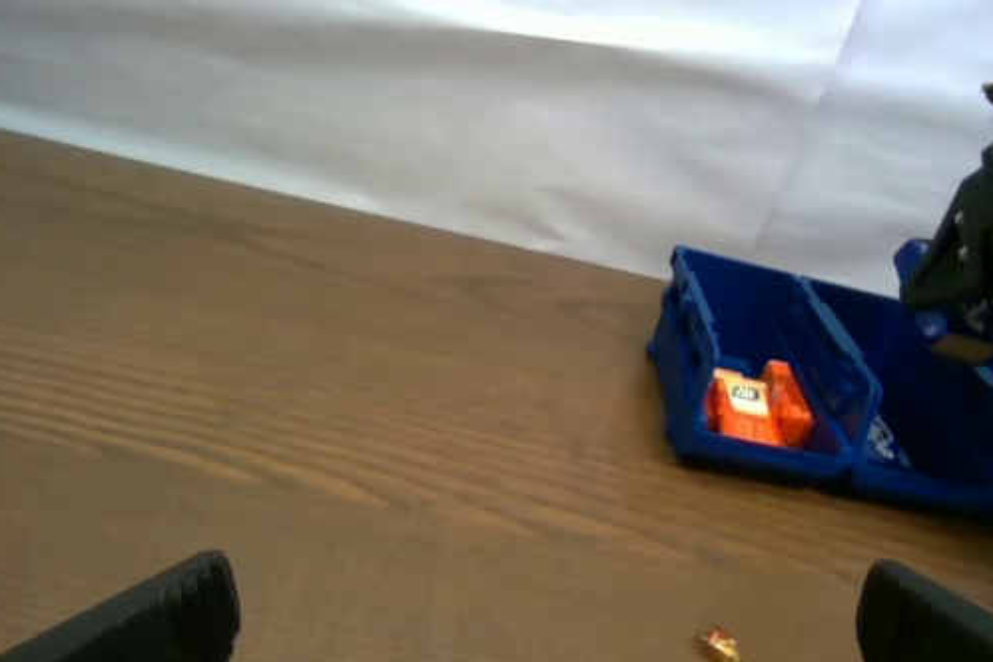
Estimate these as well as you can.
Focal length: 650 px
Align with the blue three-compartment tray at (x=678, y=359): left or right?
Right
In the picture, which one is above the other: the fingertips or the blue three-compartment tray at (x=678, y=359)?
The blue three-compartment tray at (x=678, y=359)
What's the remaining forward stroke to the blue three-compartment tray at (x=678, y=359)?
Approx. 311 mm
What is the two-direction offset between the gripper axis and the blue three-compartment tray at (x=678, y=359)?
Right: 74 mm, down: 114 mm
